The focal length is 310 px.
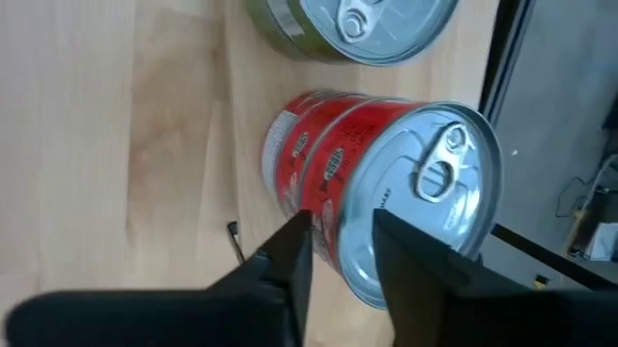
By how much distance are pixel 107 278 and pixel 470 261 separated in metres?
0.233

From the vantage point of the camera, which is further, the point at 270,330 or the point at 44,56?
the point at 44,56

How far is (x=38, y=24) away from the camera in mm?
161

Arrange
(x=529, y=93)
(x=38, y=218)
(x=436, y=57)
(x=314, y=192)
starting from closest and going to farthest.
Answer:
(x=314, y=192) → (x=38, y=218) → (x=436, y=57) → (x=529, y=93)

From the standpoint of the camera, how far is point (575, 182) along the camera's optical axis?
2053mm

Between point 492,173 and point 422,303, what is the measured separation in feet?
0.309

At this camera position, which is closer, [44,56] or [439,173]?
[439,173]

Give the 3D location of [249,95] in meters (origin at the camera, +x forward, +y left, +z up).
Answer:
(0.175, 0.032, 0.044)

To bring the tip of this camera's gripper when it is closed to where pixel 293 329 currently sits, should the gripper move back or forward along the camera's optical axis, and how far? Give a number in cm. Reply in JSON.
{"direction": "back", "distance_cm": 4.1}

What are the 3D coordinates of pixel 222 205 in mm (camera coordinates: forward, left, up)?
(233, 62, -24)

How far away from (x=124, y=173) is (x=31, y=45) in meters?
0.081

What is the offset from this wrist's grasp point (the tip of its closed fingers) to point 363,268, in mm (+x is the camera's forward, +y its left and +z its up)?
(9, -11, -17)

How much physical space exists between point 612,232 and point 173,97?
2.998 metres

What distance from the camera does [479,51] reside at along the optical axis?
0.758 ft

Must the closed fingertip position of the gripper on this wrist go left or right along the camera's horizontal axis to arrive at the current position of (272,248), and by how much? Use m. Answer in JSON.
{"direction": "left", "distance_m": 0.019}

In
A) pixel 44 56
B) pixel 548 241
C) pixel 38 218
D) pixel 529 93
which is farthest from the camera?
pixel 548 241

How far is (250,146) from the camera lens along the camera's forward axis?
18.4 centimetres

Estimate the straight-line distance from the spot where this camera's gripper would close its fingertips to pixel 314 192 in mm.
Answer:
18

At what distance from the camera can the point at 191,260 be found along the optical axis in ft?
0.775

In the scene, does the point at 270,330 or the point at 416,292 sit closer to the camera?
the point at 270,330

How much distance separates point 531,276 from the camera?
217.2 cm

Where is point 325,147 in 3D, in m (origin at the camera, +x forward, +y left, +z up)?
(0.123, -0.008, 0.010)

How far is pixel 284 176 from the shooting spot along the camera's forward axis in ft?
0.483

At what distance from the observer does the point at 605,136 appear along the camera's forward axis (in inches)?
79.59

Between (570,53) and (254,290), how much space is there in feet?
7.292

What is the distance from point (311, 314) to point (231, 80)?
234 millimetres

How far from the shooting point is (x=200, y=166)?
0.715 ft
